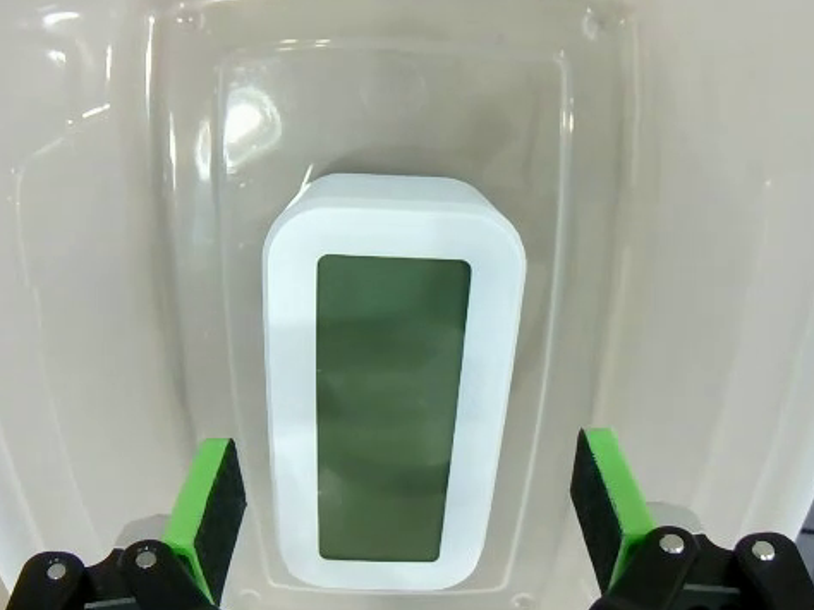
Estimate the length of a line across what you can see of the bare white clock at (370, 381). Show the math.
True span ≈ 6.7 cm
Edge pixels: (269, 379), (509, 384)
Apparent span = √((509 − 269)² + (384 − 379)²) = 240 px
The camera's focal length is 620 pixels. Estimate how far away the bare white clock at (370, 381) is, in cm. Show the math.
Depth = focal length × true span / apparent span = 620 × 6.7 / 240 = 17.3 cm
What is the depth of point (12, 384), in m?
0.137
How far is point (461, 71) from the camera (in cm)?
18.9
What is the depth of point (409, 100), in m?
0.192
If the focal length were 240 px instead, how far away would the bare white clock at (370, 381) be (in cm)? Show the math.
Depth = focal length × true span / apparent span = 240 × 6.7 / 240 = 6.7 cm
